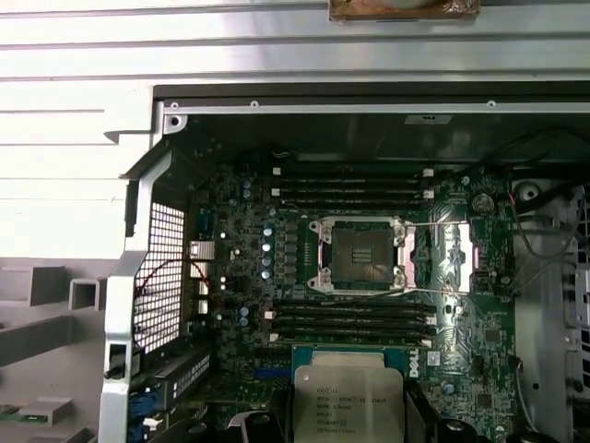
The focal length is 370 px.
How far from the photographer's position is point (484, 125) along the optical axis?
0.234 meters

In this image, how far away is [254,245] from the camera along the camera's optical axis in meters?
0.358

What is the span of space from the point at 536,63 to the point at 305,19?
249 millimetres

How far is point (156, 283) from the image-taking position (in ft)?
0.908

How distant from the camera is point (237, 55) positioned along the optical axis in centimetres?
40.1

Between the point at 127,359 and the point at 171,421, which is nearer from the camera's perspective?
the point at 127,359

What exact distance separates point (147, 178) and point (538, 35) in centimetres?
41.7

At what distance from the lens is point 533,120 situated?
22.1 cm

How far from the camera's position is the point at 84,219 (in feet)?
1.312

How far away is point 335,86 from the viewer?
0.702ft

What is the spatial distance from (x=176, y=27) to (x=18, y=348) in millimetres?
362

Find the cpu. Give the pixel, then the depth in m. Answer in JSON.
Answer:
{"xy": [349, 402], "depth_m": 0.132}

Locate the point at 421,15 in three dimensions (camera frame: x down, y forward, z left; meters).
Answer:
(-0.224, 0.383, -0.134)

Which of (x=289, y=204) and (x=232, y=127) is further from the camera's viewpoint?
(x=289, y=204)

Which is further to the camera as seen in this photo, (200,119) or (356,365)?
(200,119)

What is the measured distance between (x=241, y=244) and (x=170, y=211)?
83 millimetres

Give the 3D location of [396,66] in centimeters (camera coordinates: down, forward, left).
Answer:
(-17.0, 38.8, -10.8)

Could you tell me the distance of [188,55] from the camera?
1.332 feet
